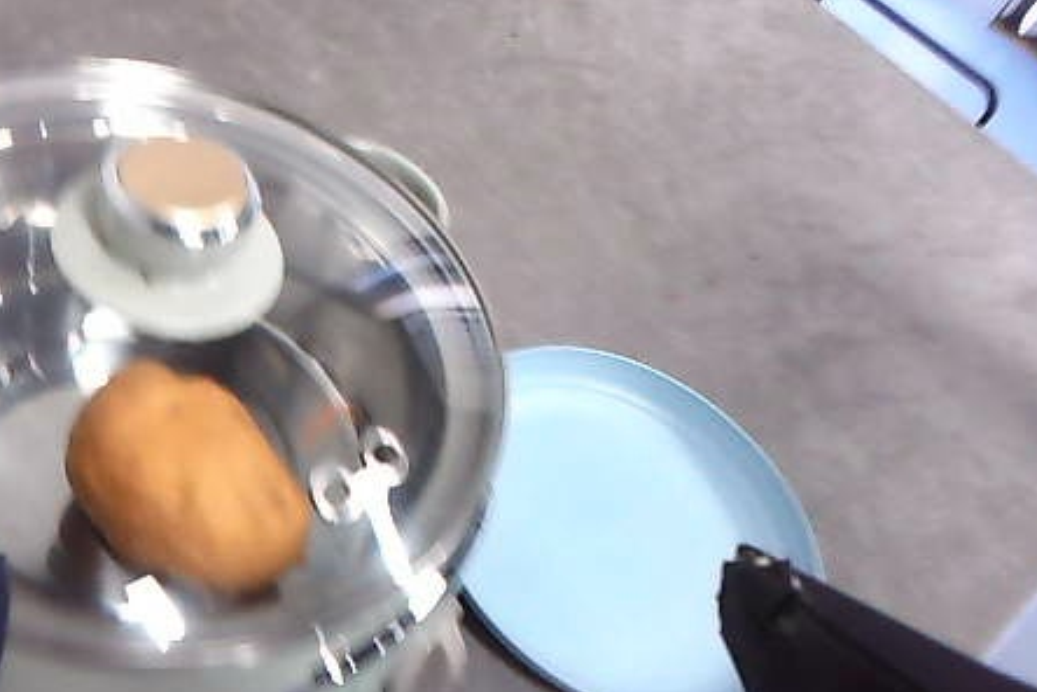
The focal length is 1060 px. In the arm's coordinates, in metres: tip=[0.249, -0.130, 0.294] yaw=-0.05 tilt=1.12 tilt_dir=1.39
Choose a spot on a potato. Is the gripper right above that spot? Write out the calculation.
Potato: at (185, 475)
Spot straight below the gripper: below the image
Offset right in the image ~ -0.017 m
Offset up in the image ~ 0.145 m
Image right, in the arm's axes = (cos(yaw), sin(yaw)) = (cos(-0.05), sin(-0.05)) = (0.999, -0.050)
Image up, in the arm's axes = (-sin(yaw), cos(yaw)) = (0.050, 0.999)
Move = offset right * image right + offset up * image up = -0.017 * (0.999, -0.050) + 0.145 * (0.050, 0.999) = (-0.010, 0.146) m
Target = tip + move = (0.249, -0.130) + (-0.010, 0.146) = (0.239, 0.016) m
Length of the move = sqrt((-0.010)**2 + 0.146**2) = 0.146 m
Lined up (within 0.02 m)? 0.146 >= 0.02, so no
